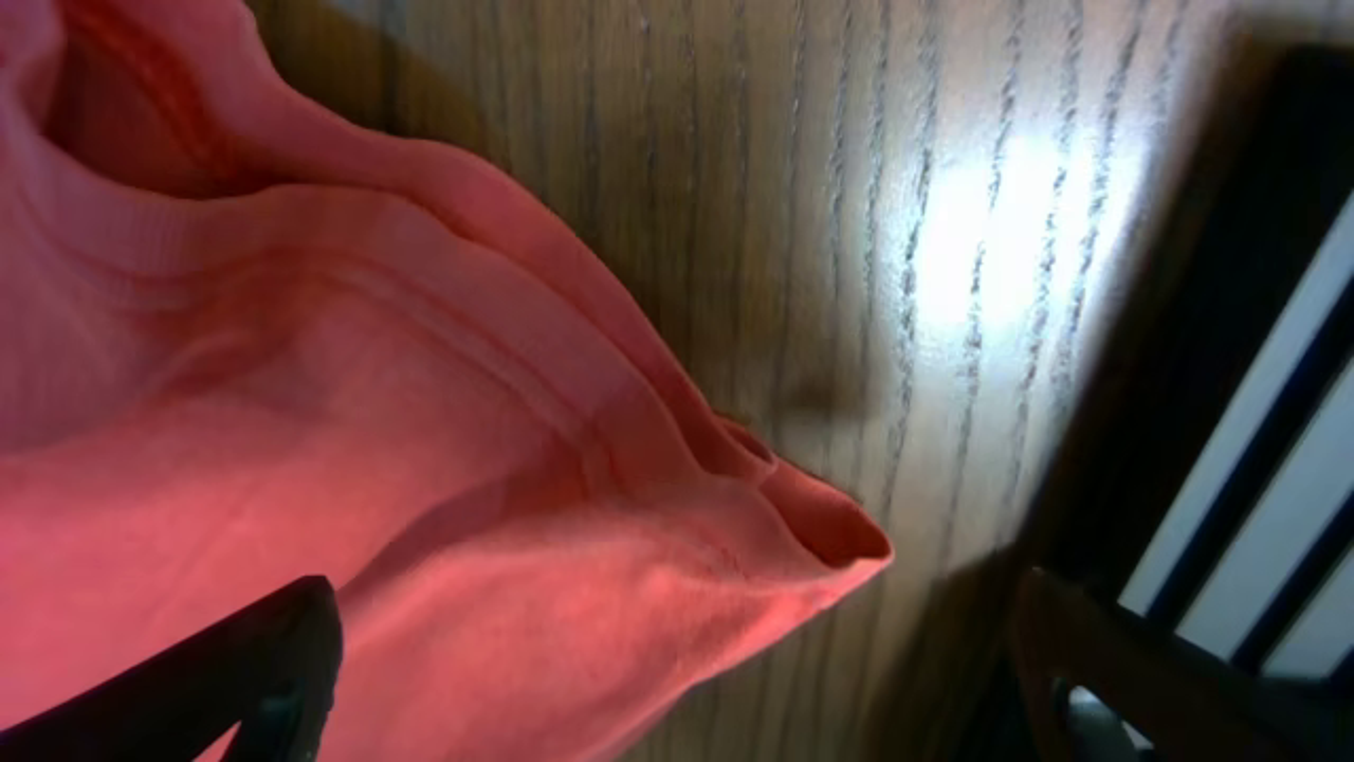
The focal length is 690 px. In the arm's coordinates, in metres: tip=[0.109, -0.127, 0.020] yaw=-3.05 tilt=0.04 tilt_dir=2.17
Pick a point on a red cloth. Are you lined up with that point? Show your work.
Red cloth: at (345, 384)
Where the gripper would land: (668, 515)
Error right in the image ≈ -0.054 m
Error up in the image ≈ 0.021 m
Image right, in the arm's axes = (cos(yaw), sin(yaw)) = (cos(-3.05), sin(-3.05)) = (-0.996, -0.091)
Image up, in the arm's axes = (-sin(yaw), cos(yaw)) = (0.091, -0.996)
Move = error right · image right + error up · image up = -0.054 · (-0.996, -0.091) + 0.021 · (0.091, -0.996) = (0.056, -0.016) m
Goal = tip + move = (0.109, -0.127) + (0.056, -0.016) = (0.165, -0.143) m
Distance to move = √(0.056² + (-0.016)²) = 0.058 m
Lined up (within 0.02 m)? 0.058 ≥ 0.02, so no
